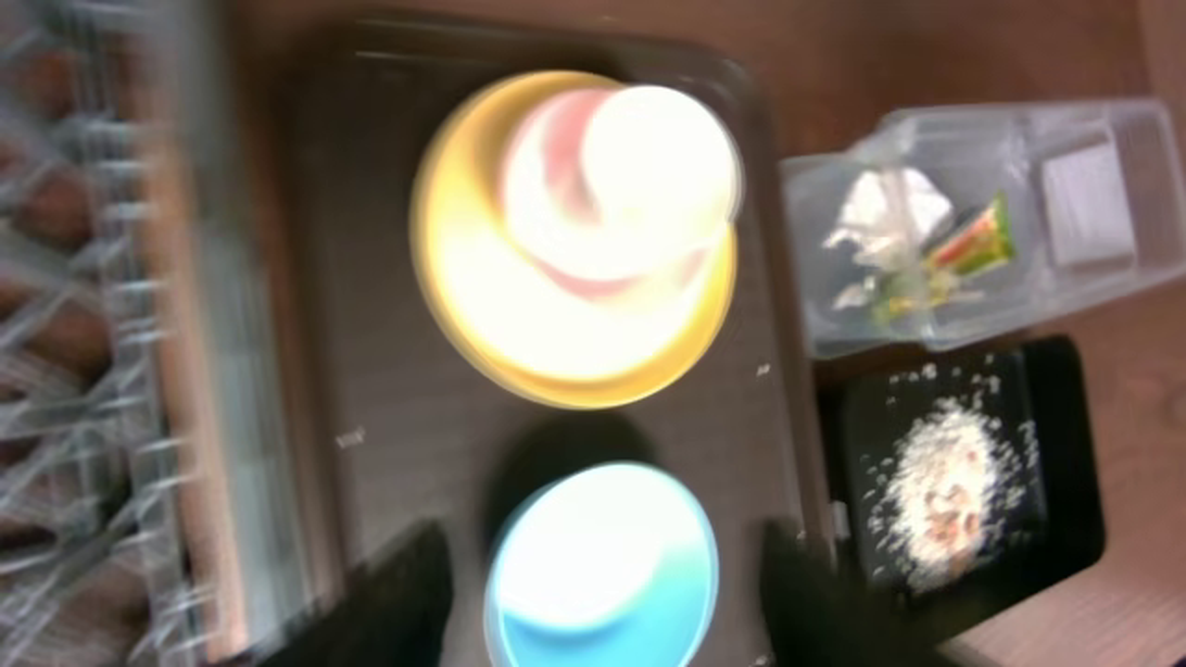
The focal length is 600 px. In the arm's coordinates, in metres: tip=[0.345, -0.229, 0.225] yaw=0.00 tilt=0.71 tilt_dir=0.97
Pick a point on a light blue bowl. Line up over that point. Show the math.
Light blue bowl: at (603, 582)
Where the gripper would land: (394, 445)
Gap right in the picture ≈ 0.115 m
Gap up in the picture ≈ -0.078 m
Picture right, in the arm's axes = (cos(yaw), sin(yaw)) = (cos(0.00), sin(0.00)) = (1.000, 0.000)
Picture up, in the arm's axes = (-sin(yaw), cos(yaw)) = (0.000, 1.000)
Move = gap right × picture right + gap up × picture up = 0.115 × (1.000, 0.000) + (-0.078) × (0.000, 1.000) = (0.115, -0.078) m
New position = tip + move = (0.345, -0.229) + (0.115, -0.078) = (0.460, -0.307) m
Distance to move = √(0.115² + (-0.078)²) = 0.139 m
Lined up to begin with (within 0.02 m)? 0.139 ≥ 0.02, so no
